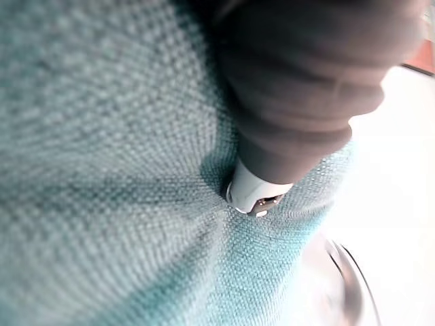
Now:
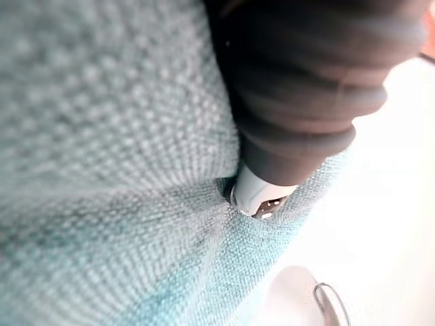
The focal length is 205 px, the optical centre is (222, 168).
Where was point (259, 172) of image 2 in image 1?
on the gripper
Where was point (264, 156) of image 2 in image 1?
on the gripper
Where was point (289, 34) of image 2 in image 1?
on the gripper
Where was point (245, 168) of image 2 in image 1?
on the gripper
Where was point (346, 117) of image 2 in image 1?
on the gripper
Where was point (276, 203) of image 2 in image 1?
on the gripper
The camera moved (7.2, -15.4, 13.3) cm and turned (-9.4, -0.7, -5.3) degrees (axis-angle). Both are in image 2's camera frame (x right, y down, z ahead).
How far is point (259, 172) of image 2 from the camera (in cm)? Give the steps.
In image 1: it moves with the camera, so can't triangulate
Depth by eye ≈ 7.1 cm
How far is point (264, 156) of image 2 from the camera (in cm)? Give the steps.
In image 1: it moves with the camera, so can't triangulate
Depth by eye ≈ 6.6 cm
